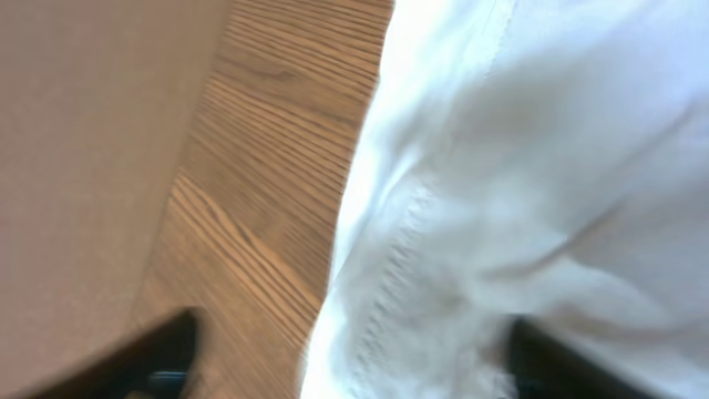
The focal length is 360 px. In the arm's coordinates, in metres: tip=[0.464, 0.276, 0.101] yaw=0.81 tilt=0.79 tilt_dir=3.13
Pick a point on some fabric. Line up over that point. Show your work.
Fabric: at (525, 210)
Going straight down, the gripper lands at: (442, 295)
Gap right in the image ≈ 0.032 m
Gap up in the image ≈ 0.035 m
Image right, in the arm's axes = (cos(yaw), sin(yaw)) = (cos(0.81), sin(0.81)) = (0.689, 0.724)
Image up, in the arm's axes = (-sin(yaw), cos(yaw)) = (-0.724, 0.689)
Move = gap right × image right + gap up × image up = 0.032 × (0.689, 0.724) + 0.035 × (-0.724, 0.689) = (-0.003, 0.047) m
Target = tip + move = (0.464, 0.276) + (-0.003, 0.047) = (0.461, 0.323) m
Distance to move = √((-0.003)² + 0.047²) = 0.047 m
Lined up before the move (within 0.02 m)? 0.047 ≥ 0.02, so no
